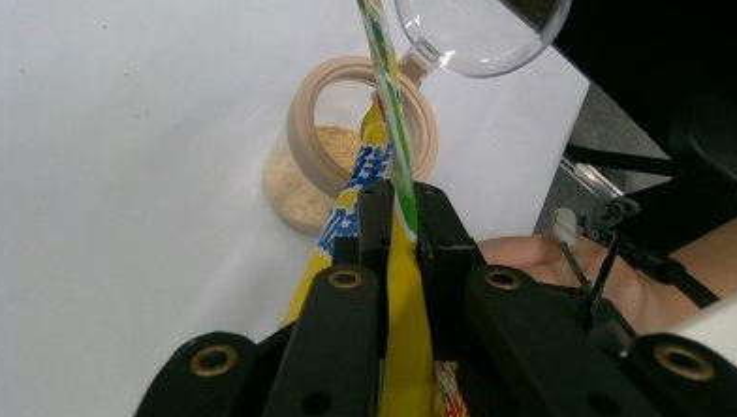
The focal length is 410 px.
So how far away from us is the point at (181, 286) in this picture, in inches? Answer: 9.3 inches
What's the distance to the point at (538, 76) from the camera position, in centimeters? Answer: 41.3 centimeters
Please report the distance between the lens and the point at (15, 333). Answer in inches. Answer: 7.9 inches
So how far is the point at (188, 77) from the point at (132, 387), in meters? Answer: 0.194 meters
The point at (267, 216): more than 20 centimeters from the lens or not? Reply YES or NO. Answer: YES
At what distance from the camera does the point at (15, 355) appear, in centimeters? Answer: 19.7 centimeters
